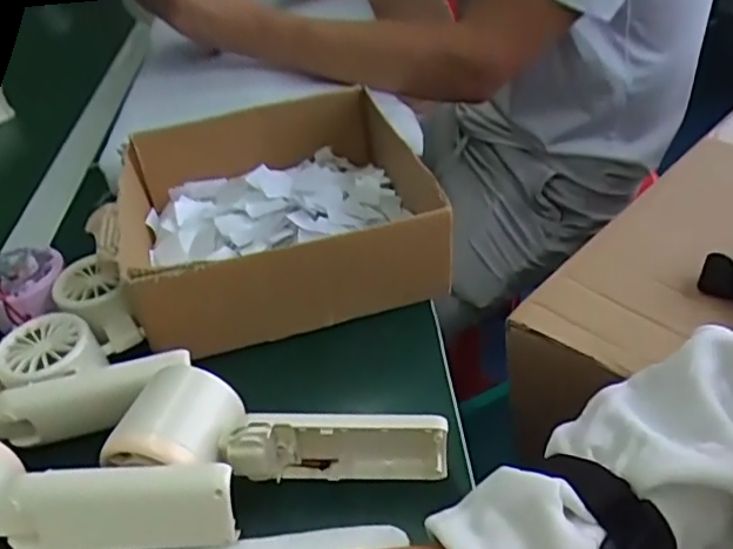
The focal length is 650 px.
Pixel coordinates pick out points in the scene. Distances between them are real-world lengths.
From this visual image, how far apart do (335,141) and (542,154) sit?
0.330 m

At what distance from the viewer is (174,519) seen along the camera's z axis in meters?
0.299

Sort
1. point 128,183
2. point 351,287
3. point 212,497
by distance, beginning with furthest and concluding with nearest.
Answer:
point 128,183, point 351,287, point 212,497

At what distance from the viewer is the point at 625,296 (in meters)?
0.463

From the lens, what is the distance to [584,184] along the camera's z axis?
816 mm

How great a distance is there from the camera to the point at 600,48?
63.6 cm

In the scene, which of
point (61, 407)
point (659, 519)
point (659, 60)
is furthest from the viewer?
point (659, 60)

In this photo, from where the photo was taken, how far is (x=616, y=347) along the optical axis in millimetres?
423

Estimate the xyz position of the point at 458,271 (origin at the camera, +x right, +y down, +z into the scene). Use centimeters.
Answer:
(11.6, -0.4, 82.3)

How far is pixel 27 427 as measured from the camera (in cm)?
35.7

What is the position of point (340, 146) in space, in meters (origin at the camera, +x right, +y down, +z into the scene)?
(-0.023, -0.113, 0.575)

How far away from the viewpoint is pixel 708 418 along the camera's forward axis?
28.0cm

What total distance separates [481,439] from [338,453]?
465mm

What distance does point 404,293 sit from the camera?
428 mm

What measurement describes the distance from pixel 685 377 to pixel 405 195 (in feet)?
0.789

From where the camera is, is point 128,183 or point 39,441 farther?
point 128,183

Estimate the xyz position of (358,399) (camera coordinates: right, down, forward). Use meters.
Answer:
(-0.005, 0.078, 0.410)

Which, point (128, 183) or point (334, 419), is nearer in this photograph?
point (334, 419)

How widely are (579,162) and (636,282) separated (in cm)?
36.3

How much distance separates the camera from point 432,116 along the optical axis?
0.822 metres

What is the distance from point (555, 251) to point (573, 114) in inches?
6.93

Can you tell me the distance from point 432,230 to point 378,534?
0.178 metres

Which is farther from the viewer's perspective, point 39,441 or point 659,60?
point 659,60
